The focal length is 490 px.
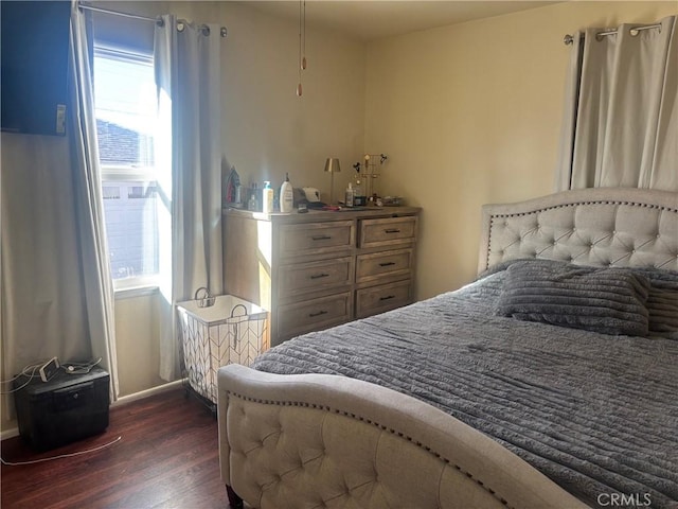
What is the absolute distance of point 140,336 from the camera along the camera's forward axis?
9.41ft

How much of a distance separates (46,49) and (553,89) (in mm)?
2723

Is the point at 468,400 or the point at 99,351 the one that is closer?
the point at 468,400

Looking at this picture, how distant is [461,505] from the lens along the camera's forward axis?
43.3 inches

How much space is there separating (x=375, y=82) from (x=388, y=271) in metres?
1.53

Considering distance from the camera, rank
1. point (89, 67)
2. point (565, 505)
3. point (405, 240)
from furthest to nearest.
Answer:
point (405, 240) → point (89, 67) → point (565, 505)

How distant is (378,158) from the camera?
3.86 metres

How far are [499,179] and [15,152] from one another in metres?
2.74

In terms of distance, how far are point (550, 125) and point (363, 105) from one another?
59.1 inches

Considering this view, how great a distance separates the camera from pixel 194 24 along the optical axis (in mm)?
2742

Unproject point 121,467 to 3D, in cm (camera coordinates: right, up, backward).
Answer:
(-99, -97, -222)

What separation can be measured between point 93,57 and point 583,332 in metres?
2.67

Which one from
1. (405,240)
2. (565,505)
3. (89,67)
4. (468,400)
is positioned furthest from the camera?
(405,240)

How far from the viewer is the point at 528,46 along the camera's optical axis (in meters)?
2.99

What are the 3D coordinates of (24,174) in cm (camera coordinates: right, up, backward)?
(-152, 39, -235)

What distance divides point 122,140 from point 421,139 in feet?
6.61

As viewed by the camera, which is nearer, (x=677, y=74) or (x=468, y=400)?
(x=468, y=400)

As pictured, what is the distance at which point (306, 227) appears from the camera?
2.84m

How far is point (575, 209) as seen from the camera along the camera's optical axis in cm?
274

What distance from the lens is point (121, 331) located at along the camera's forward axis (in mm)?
2791

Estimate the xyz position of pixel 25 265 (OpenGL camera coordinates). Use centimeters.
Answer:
(-154, -5, -239)

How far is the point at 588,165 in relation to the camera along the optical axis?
9.07 ft

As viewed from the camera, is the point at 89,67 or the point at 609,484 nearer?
the point at 609,484
